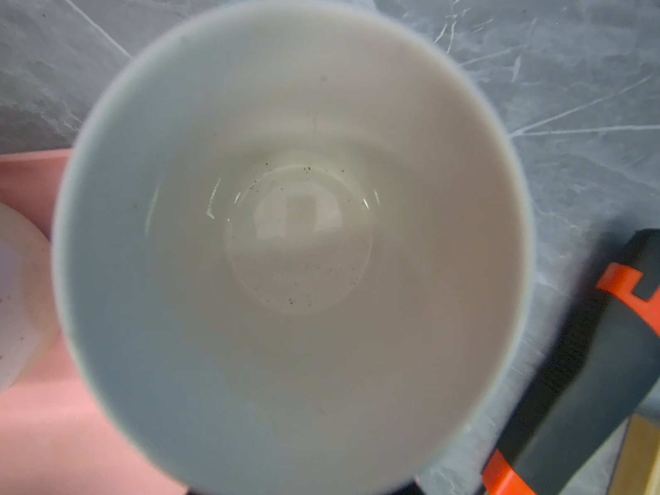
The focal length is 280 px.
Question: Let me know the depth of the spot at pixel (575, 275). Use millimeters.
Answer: ~154 mm

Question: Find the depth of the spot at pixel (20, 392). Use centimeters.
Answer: ~13.3 cm

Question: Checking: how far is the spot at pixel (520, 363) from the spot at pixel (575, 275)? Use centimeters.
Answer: ~5.1 cm

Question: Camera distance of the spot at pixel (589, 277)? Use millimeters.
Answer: ~154 mm

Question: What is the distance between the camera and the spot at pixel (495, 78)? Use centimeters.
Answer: ~13.9 cm

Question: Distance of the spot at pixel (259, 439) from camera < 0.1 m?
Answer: Yes

